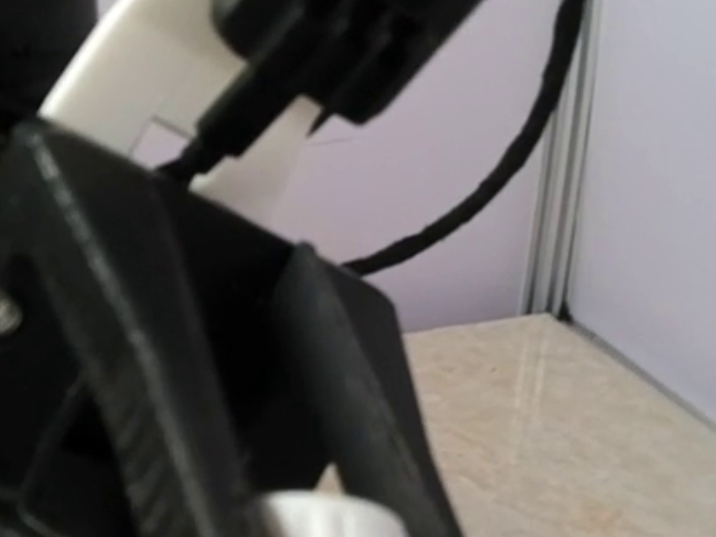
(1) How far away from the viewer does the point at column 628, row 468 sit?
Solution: 642 millimeters
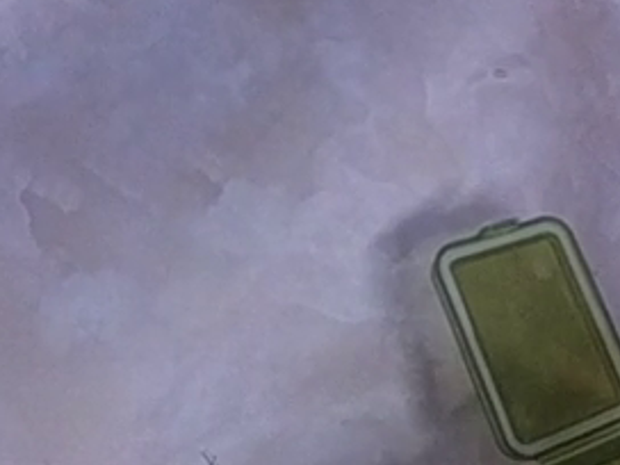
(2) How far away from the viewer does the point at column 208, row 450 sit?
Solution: 139 millimeters
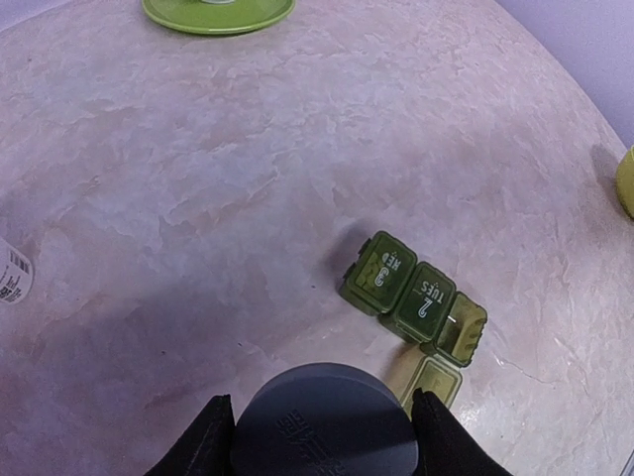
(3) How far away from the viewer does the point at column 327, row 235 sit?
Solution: 212 millimeters
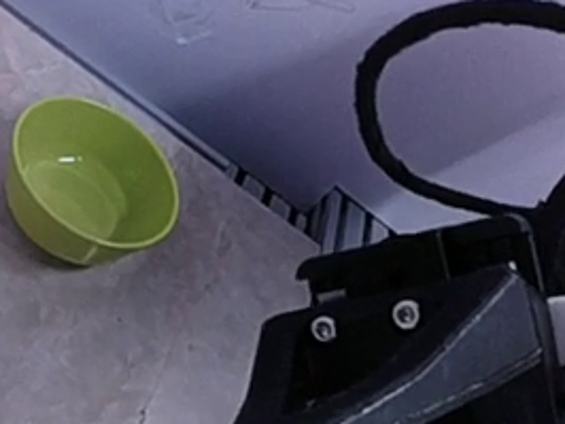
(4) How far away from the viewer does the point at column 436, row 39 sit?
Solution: 598 millimeters
